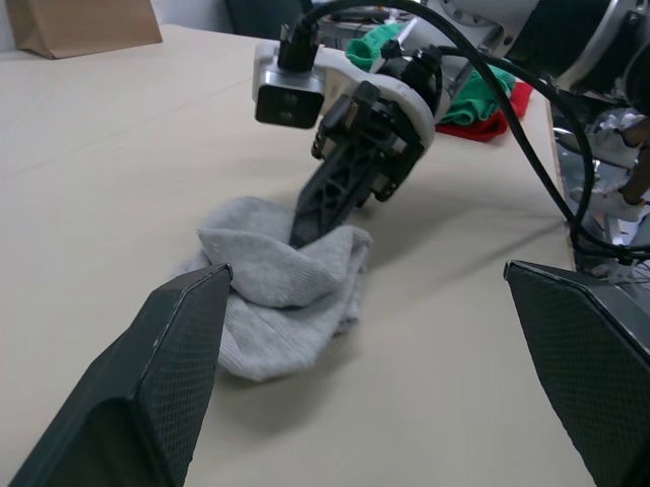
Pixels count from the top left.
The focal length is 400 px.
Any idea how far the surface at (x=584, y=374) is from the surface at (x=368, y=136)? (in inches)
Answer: 6.9 inches
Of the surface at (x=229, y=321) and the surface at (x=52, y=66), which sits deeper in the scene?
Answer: the surface at (x=52, y=66)
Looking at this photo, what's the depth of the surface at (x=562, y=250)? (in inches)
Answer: 10.4 inches
